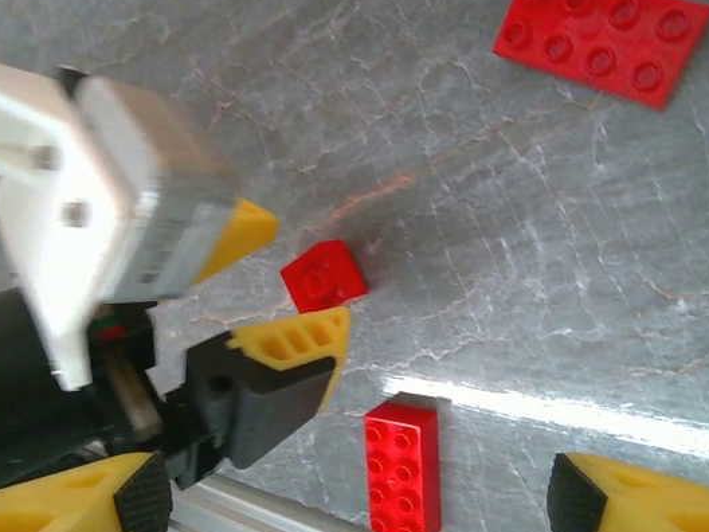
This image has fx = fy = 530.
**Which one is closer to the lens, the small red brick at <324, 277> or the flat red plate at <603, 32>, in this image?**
The flat red plate.

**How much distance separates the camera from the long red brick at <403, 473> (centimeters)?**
~24.8 centimeters.

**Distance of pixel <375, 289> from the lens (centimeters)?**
~26.8 centimeters.

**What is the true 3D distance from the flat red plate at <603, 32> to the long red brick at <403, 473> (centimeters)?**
~20.1 centimeters.

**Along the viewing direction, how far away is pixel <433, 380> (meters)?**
~0.255 meters.

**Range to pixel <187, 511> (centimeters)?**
~38.5 centimeters.

